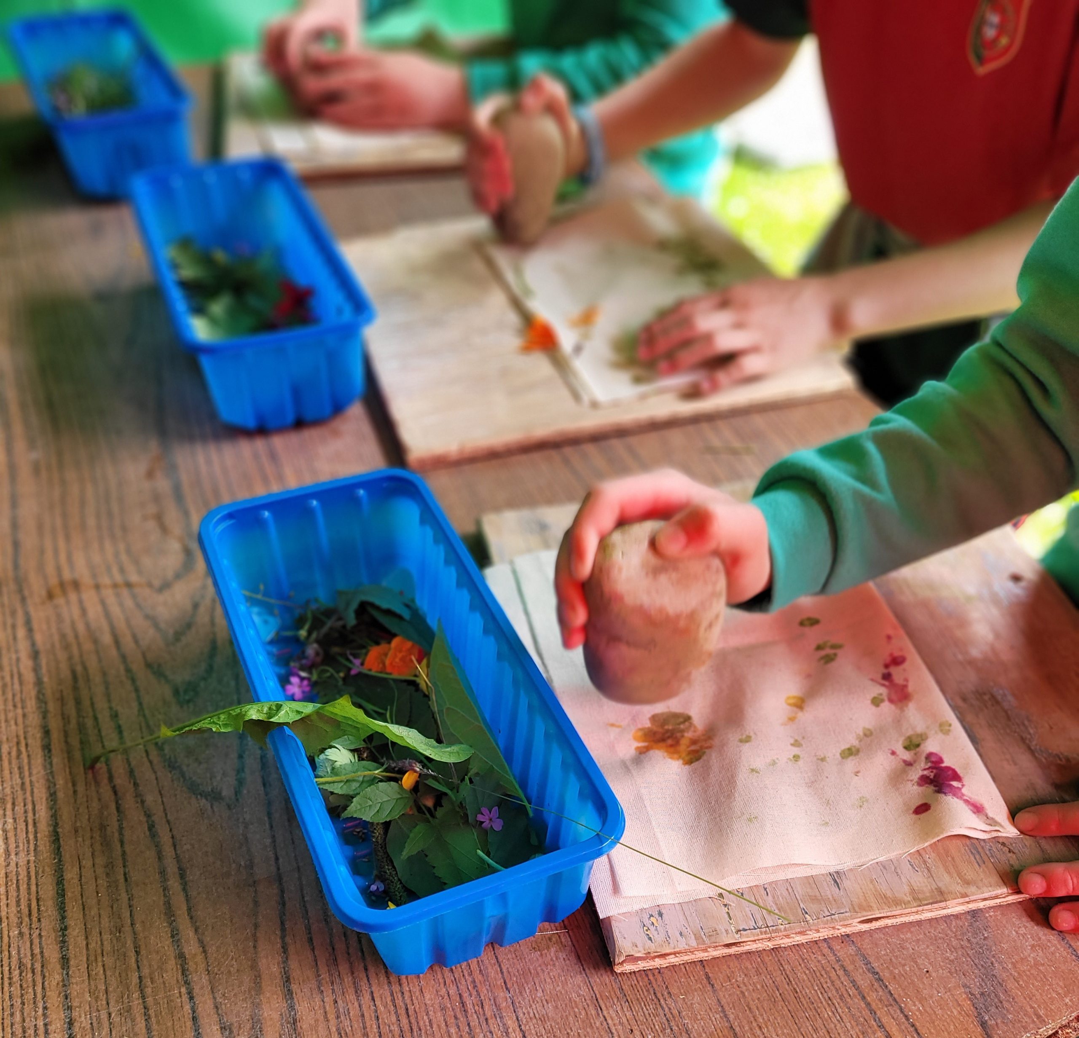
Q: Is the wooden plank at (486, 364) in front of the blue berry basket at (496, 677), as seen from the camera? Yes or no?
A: no
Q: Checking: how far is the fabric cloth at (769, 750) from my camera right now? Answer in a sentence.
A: Its depth is about 0.64 metres.
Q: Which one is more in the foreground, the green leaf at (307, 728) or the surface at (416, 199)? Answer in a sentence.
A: Pretty sure it's the green leaf at (307, 728).
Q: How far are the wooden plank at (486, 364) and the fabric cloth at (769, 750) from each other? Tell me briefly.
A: ~0.33 metres
